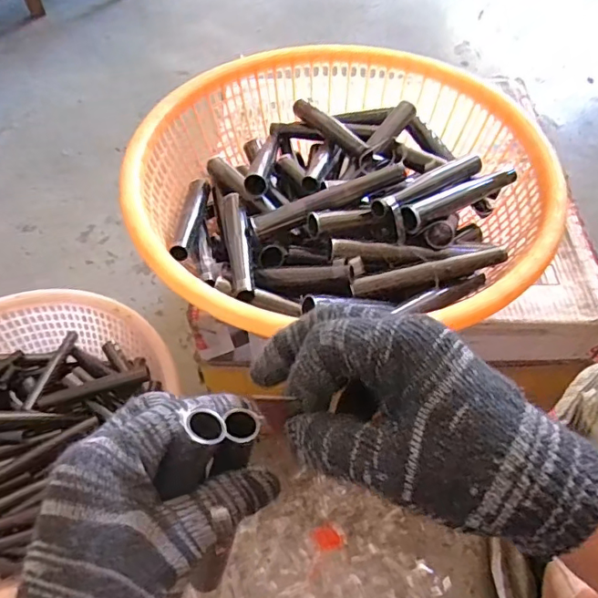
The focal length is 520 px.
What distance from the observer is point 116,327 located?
78.2cm

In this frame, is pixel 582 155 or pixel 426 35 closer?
pixel 582 155

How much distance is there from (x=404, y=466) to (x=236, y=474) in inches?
3.23

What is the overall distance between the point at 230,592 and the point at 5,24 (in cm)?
154.2

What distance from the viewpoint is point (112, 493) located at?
8.32 inches

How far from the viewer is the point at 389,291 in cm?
46.3

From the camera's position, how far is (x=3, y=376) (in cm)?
72.0

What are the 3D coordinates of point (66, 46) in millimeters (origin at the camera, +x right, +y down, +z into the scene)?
(-623, -674, 1403)

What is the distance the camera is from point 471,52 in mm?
1331

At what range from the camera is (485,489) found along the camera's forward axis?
0.631 feet

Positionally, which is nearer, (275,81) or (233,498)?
(233,498)

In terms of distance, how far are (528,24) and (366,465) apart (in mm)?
1560

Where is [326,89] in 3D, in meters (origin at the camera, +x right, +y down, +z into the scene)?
(0.034, -0.254, 0.638)

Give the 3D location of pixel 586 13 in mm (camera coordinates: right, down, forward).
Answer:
(788, -783, 1437)

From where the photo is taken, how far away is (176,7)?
149.6 cm

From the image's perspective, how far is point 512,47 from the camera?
4.408 feet

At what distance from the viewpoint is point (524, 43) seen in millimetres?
1356

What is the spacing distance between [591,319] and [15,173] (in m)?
1.072

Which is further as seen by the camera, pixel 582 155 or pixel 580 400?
pixel 582 155

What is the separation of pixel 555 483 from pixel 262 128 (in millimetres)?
548

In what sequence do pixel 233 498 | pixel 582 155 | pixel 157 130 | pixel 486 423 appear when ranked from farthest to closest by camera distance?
pixel 582 155 → pixel 157 130 → pixel 233 498 → pixel 486 423

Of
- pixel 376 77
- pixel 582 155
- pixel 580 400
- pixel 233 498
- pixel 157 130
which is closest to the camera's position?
pixel 233 498

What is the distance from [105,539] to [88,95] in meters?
1.252
